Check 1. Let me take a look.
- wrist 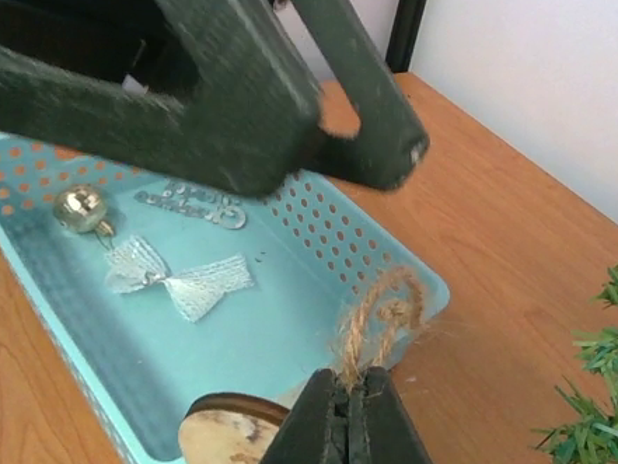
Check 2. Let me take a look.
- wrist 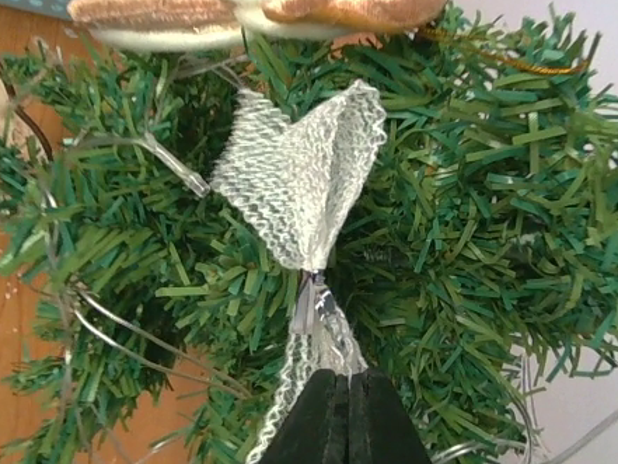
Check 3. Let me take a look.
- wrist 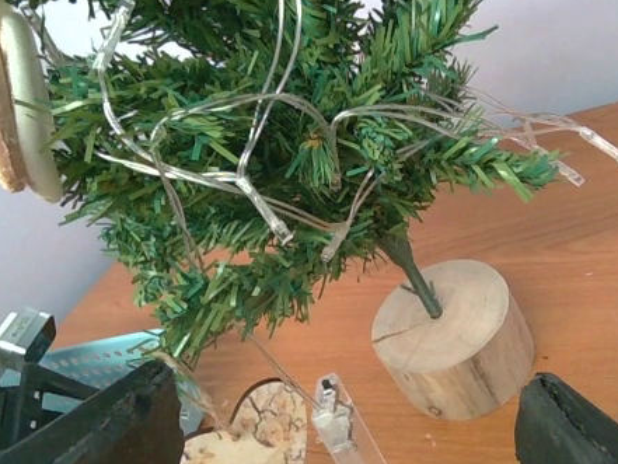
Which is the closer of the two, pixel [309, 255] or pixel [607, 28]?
pixel [309, 255]
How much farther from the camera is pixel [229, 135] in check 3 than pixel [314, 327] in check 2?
5.3cm
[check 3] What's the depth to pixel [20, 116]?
18.9cm
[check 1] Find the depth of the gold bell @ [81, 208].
43.7cm
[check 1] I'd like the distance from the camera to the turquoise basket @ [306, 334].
40.9cm
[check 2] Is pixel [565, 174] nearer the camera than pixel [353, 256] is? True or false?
true
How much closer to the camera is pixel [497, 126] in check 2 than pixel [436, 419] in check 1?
24.5cm
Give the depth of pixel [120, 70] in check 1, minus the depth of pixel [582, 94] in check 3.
-40.5cm
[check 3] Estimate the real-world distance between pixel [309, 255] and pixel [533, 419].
14.4cm
